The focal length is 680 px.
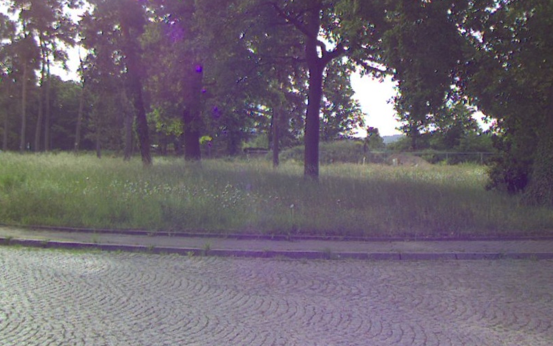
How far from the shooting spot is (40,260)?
30.2 feet

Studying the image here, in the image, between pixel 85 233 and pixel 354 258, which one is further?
pixel 85 233

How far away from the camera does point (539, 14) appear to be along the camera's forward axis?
1743 centimetres

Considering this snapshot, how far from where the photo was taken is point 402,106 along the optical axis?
1300 centimetres

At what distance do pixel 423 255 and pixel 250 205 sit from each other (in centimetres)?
388

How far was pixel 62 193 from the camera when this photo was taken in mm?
14149

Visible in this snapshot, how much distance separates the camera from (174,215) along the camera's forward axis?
1324 cm

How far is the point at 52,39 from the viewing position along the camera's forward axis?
77.7 meters

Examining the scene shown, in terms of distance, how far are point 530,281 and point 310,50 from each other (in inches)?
822

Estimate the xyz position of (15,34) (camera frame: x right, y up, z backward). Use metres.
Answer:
(-27.72, 14.17, -70.15)

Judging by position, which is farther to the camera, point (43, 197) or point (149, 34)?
point (149, 34)

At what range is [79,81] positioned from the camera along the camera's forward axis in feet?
124

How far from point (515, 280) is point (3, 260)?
6.61 meters

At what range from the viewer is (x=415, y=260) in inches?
404

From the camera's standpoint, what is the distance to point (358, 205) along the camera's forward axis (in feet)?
48.9

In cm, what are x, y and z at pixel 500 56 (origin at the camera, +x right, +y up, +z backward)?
(558, 281, -1735)

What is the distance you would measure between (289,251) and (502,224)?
4.96 m

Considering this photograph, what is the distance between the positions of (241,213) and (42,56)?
7103cm

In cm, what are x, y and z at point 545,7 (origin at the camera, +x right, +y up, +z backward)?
(659, 393, -1704)

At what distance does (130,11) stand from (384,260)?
29.2 meters

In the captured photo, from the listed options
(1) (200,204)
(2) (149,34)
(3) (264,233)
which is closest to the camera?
(3) (264,233)

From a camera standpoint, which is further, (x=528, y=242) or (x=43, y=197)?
(x=43, y=197)

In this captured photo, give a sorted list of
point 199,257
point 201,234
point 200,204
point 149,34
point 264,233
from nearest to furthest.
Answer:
1. point 199,257
2. point 201,234
3. point 264,233
4. point 200,204
5. point 149,34
